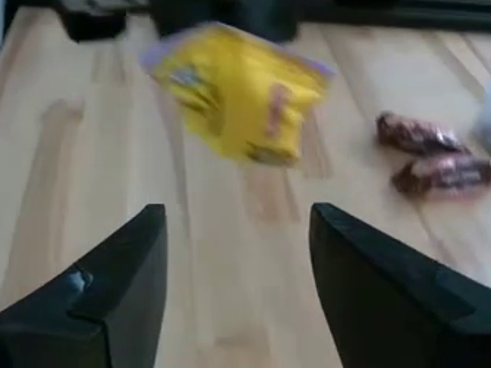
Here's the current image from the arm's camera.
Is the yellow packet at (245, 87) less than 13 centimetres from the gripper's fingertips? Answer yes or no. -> yes
